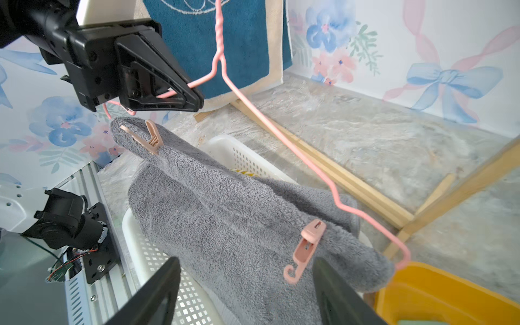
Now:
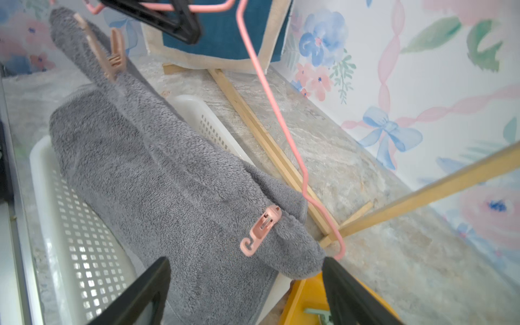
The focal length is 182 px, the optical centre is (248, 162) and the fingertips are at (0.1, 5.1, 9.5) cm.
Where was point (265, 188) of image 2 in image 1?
[306, 202]
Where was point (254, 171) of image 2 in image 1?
[290, 188]
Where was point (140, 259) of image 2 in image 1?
[215, 293]
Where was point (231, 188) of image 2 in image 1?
[268, 215]
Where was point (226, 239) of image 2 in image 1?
[282, 260]
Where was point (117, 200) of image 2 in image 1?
[184, 246]
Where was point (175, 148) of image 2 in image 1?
[212, 194]
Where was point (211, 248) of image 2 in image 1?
[270, 273]
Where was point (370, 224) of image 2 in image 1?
[456, 202]
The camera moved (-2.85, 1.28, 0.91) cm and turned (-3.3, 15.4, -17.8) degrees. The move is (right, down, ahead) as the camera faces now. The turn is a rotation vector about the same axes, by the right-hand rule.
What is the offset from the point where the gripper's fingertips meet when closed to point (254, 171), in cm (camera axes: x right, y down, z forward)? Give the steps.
Same point in image 1: (290, 188)
Lens distortion: small
Without the rotation = (290, 188) rotated by (3.3, -15.4, 17.8) degrees = (233, 181)
Disparity in x = 233 − 254 = -21 px
Pixels from centre = 233 − 248 = -15 px
Depth = (focal length × move right − pixels from centre × move ahead) ÷ disparity = (182 × (-2.85) − (-15) × 0.91) ÷ (-21) = (-518.7 − (-13.65)) ÷ (-21) = -505.05 ÷ (-21) = 24.1 cm
Right of the camera = (x − centre x) × depth ÷ focal length = (254 − 248) × 24.1 ÷ 182 = 0.8 cm
Down from the camera = (y − centre y) × depth ÷ focal length = (171 − 162) × 24.1 ÷ 182 = 1.2 cm
Offset = (right, down, depth) − fingertips = (0.8, 1.2, 24.1) − (0.1, 5.1, 9.5) = (0.7, -3.9, 14.6) cm
Is that point where the fingertips would close? no
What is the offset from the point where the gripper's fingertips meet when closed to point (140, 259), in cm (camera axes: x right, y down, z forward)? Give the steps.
Same point in image 1: (215, 293)
Lens distortion: small, but non-square pixels can throw off triangulation
Estimated depth ≈ 25.6 cm
Right of the camera ≈ -15.2 cm
Down from the camera ≈ 12.7 cm
Offset = (right, down, depth) − fingertips = (-15.2, 12.7, 25.6) − (0.1, 5.1, 9.5) = (-15.3, 7.6, 16.1) cm
Is that point where the fingertips would close? no
